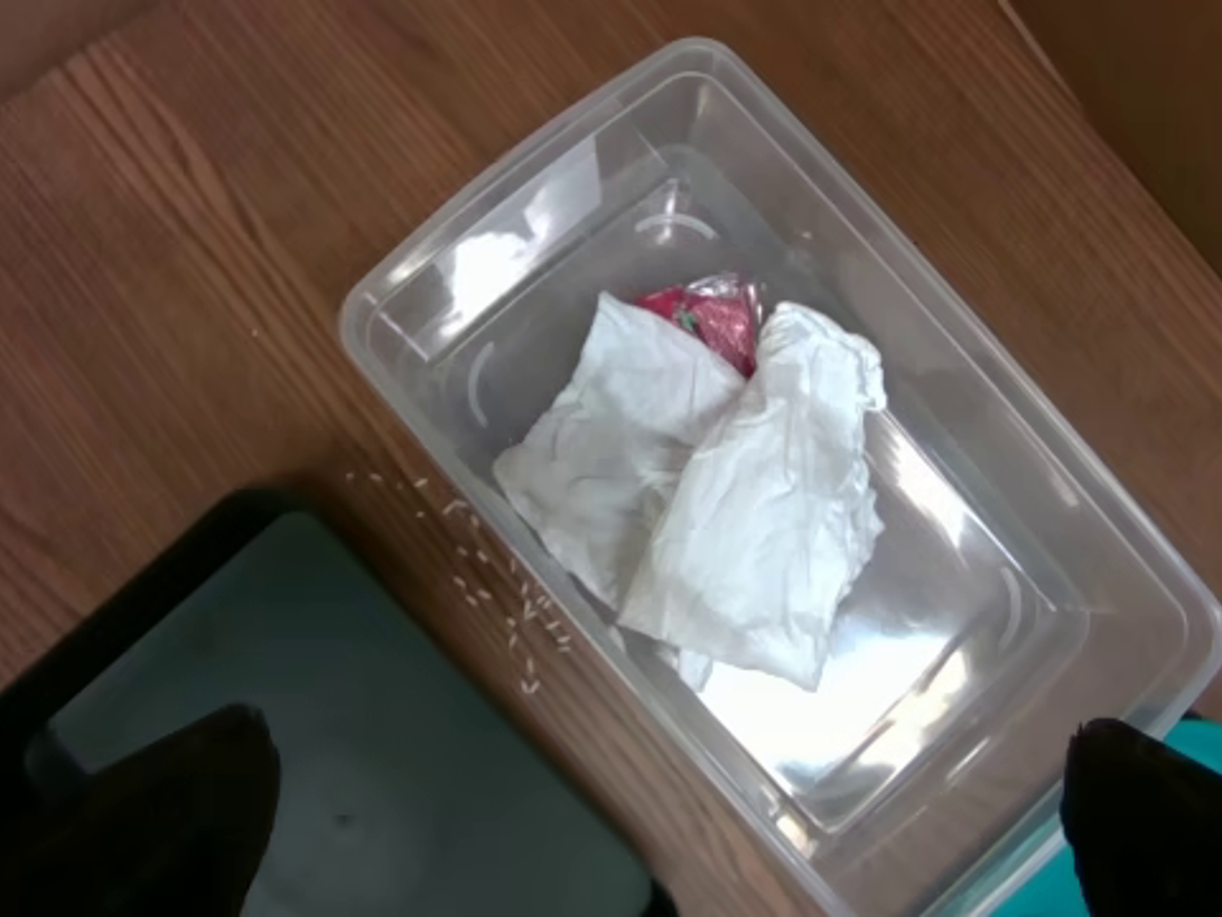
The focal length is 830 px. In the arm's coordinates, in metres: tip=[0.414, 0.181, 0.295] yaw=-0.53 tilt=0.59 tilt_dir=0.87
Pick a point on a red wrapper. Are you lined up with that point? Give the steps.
Red wrapper: pixel (714, 306)
Spot straight below the gripper: (607, 617)
Offset right in the picture ~ 0.048 m
Offset up in the picture ~ 0.139 m
Picture right, in the arm's axes = (cos(yaw), sin(yaw)) = (cos(-0.53), sin(-0.53)) = (0.863, -0.506)
Picture up, in the arm's axes = (-sin(yaw), cos(yaw)) = (0.506, 0.863)
Move = offset right * picture right + offset up * picture up = 0.048 * (0.863, -0.506) + 0.139 * (0.506, 0.863) = (0.112, 0.096) m
Goal = tip + move = (0.414, 0.181) + (0.112, 0.096) = (0.526, 0.277) m
Length of the move = sqrt(0.112**2 + 0.096**2) = 0.148 m
Lined up (within 0.02 m)? 0.148 >= 0.02, so no
